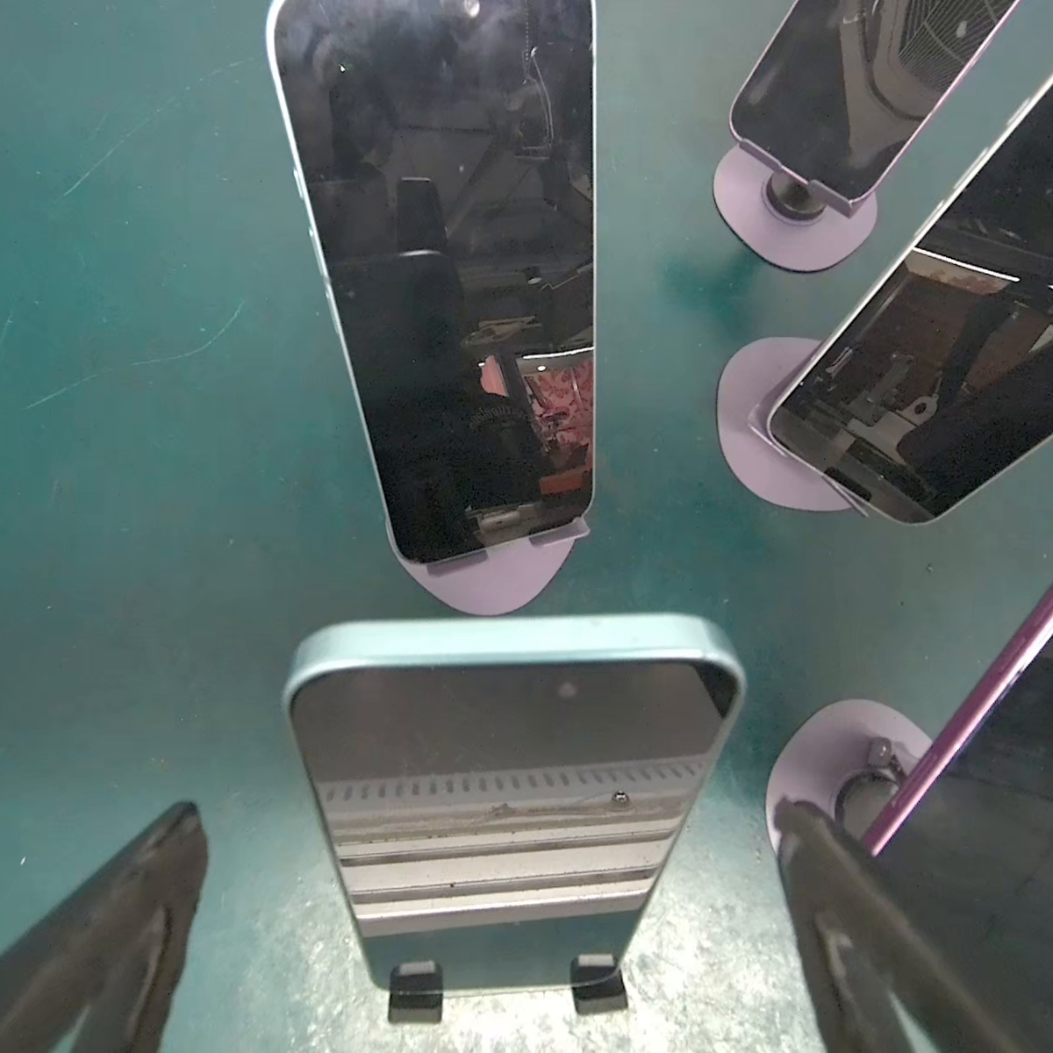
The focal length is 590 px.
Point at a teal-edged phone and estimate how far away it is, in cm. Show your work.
Pixel: (512, 793)
Opposite edges: (318, 809), (694, 798)
Apparent span = sqrt((694 - 318)^2 + (809 - 798)^2) = 376 px
Actual span ≈ 6.8 cm
Distance from the camera = focal length * actual span / apparent span = 590 * 6.8 / 376 = 10.7 cm
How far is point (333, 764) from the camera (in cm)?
9.6
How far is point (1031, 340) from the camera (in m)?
0.18
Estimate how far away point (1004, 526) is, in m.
0.27
